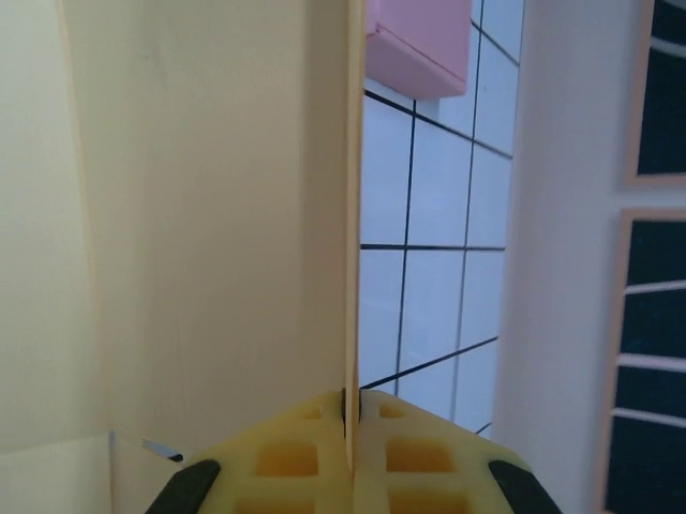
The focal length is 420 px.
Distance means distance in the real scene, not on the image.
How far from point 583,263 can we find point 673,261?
0.077 meters

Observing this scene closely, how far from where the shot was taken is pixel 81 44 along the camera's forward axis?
0.132 metres

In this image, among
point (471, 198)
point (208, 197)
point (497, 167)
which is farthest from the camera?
point (497, 167)

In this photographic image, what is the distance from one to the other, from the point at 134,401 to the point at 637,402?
47.0cm

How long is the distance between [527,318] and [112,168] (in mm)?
465

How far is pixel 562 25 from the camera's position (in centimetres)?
46.0

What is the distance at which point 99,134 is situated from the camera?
0.135m

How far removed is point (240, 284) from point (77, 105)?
0.264ft

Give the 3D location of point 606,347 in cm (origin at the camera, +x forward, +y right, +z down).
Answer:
(43.9, 27.6, 9.0)

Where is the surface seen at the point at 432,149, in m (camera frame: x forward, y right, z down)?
(0.338, 0.072, -0.090)

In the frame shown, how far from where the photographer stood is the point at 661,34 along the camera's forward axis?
0.407 m

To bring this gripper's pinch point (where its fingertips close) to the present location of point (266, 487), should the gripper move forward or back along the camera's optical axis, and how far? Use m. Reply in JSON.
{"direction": "back", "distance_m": 0.036}

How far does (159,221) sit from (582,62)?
0.489 metres

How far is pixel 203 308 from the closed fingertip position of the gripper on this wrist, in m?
0.064

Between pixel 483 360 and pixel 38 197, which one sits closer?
pixel 38 197

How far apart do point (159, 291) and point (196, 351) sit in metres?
0.023

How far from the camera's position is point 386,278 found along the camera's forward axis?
1.005 feet

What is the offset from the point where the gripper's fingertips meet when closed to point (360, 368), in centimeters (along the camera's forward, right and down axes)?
(19.9, 1.0, 4.0)

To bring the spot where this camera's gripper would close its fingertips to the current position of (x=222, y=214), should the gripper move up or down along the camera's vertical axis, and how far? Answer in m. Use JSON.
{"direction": "up", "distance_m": 0.048}

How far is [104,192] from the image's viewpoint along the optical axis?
0.138m

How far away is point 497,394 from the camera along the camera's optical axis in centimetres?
49.2

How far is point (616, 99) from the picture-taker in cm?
43.0

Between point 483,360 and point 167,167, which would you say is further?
point 483,360

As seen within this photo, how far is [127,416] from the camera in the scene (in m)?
0.150

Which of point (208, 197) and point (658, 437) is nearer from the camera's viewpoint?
point (208, 197)

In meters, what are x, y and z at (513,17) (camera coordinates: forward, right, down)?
(0.434, 0.177, -0.253)

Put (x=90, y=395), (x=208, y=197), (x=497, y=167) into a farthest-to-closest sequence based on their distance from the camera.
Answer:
(x=497, y=167) > (x=90, y=395) > (x=208, y=197)
